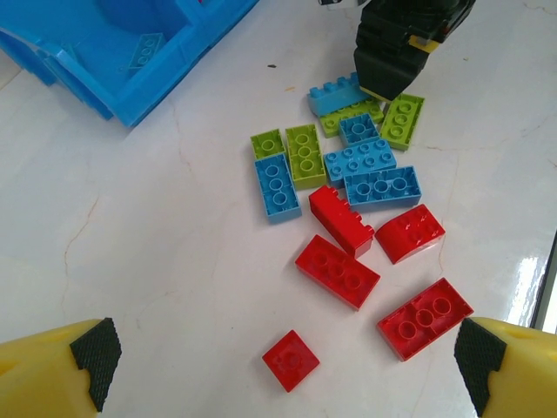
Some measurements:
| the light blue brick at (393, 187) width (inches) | 1.4 |
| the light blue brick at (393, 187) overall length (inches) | 2.5 |
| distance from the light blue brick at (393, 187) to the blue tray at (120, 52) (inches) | 16.8 |
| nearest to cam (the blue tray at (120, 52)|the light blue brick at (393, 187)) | light blue brick |
